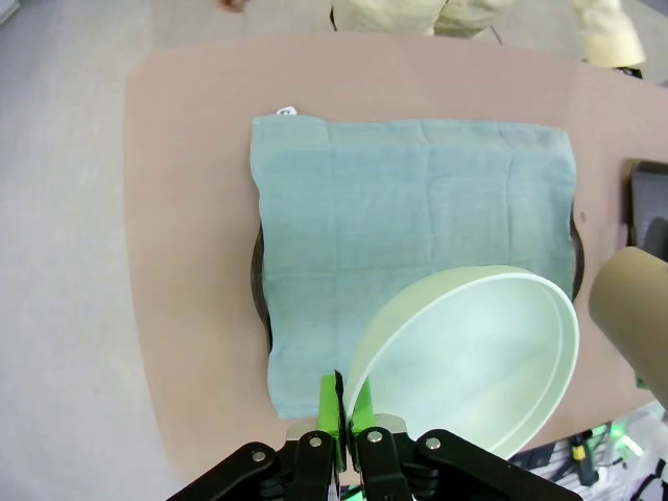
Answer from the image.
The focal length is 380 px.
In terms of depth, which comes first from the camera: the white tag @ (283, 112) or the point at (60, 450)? white tag @ (283, 112)
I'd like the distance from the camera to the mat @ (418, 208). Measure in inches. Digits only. 17
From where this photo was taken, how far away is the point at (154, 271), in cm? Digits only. 41
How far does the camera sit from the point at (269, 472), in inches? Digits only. 3
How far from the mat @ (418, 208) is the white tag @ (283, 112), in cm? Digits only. 19
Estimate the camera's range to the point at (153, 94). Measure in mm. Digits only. 383
